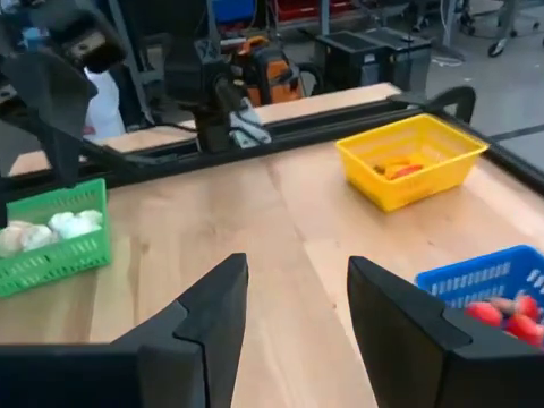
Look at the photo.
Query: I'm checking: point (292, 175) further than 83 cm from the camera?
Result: No.
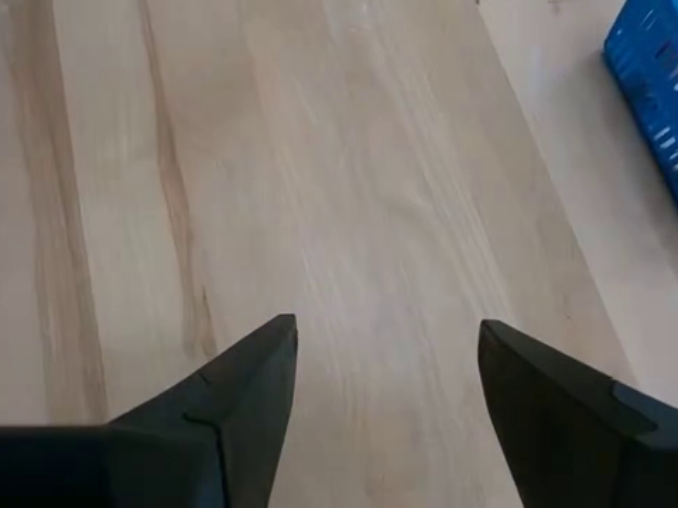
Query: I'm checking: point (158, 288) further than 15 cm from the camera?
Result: Yes.
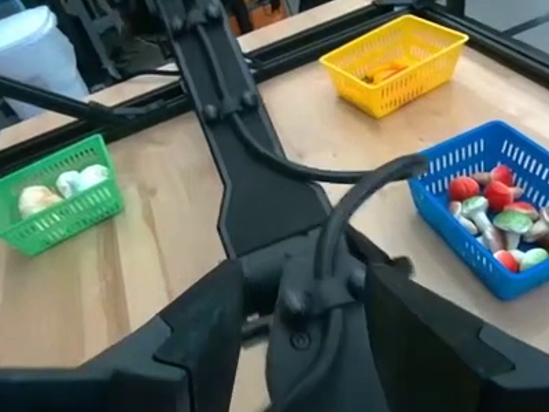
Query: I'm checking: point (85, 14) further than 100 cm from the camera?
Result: Yes.
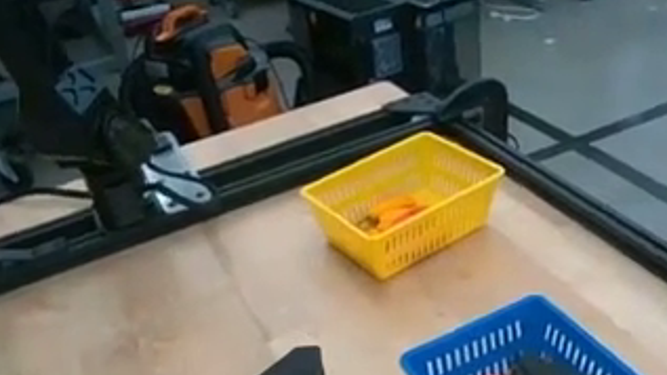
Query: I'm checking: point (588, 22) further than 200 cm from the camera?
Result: Yes.
